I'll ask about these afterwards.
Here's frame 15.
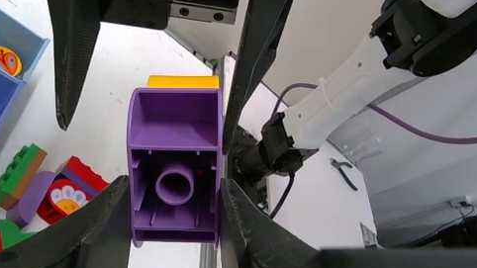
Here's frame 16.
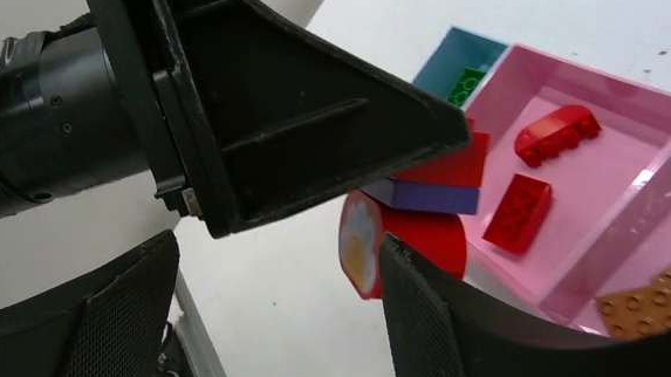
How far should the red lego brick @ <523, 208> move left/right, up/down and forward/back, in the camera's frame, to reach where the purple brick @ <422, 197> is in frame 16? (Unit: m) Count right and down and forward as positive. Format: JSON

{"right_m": -0.148, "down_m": -0.012, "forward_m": -0.226}

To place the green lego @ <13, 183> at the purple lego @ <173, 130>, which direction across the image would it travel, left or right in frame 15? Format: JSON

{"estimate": "right"}

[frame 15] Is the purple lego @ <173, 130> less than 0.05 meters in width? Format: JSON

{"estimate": true}

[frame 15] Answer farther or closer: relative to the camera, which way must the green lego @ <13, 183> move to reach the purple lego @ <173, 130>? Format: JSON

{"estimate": "closer"}

